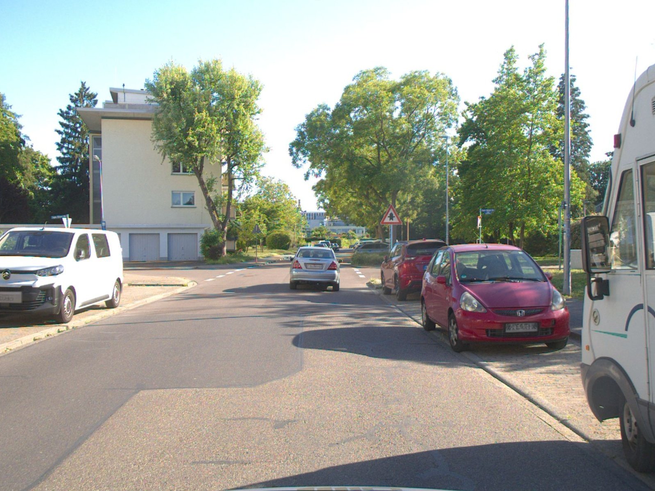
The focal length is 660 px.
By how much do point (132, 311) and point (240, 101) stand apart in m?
38.3

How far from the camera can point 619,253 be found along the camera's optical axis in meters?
4.81

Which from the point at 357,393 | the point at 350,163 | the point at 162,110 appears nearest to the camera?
the point at 357,393

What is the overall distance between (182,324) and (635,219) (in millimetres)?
10088

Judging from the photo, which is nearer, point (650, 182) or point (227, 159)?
point (650, 182)

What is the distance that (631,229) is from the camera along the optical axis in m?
4.63

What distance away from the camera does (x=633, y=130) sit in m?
4.37

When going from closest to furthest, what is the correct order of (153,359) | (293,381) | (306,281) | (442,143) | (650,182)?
1. (650,182)
2. (293,381)
3. (153,359)
4. (306,281)
5. (442,143)

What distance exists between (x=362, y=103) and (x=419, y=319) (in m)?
35.8

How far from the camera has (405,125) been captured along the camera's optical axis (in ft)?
154

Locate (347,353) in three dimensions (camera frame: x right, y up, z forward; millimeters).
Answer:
(290, -1477, 9480)

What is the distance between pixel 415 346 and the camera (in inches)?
403

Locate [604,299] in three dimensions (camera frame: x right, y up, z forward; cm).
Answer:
(198, -37, 476)

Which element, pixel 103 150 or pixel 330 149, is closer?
pixel 330 149

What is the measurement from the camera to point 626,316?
4608 millimetres

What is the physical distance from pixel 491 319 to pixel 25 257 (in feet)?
30.3

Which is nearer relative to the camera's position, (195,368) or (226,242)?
(195,368)

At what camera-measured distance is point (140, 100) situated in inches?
2353

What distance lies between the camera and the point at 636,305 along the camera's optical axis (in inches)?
177

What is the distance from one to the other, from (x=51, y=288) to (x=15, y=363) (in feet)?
12.5

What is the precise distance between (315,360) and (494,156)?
152ft

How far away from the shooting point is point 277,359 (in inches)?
355

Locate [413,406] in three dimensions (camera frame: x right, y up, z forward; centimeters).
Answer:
(84, -149, 644)
